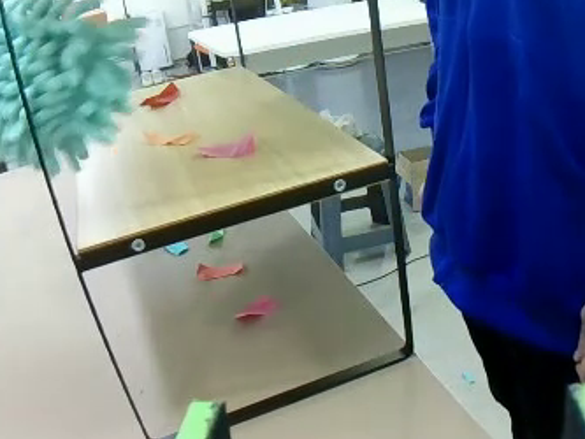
How far is pixel (88, 174) from me, looking through this camera? [cm] Round it. Just the number. -> 48
Say which is more distant from the camera: pixel (527, 123) or pixel (34, 350). -> pixel (34, 350)
From the camera's viewpoint, is pixel (480, 160) closer in than pixel (352, 264)? Return a boolean. -> true
What distance separates pixel (276, 297) from the camera? [cm] Round it. Just the number. -> 58
I'm wondering how far pixel (262, 374) is from pixel (88, 174). [cm] Round it. Just the number. -> 21
